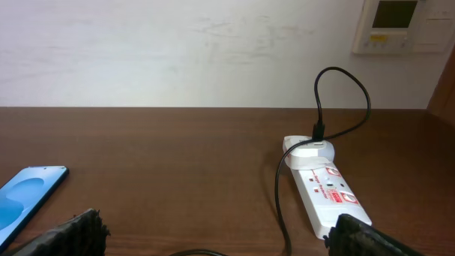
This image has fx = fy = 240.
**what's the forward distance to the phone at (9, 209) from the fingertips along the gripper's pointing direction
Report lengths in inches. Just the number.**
6.7

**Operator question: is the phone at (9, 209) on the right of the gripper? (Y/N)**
N.

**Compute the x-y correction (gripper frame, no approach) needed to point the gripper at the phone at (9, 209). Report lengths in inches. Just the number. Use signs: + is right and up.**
-10.8, -5.8

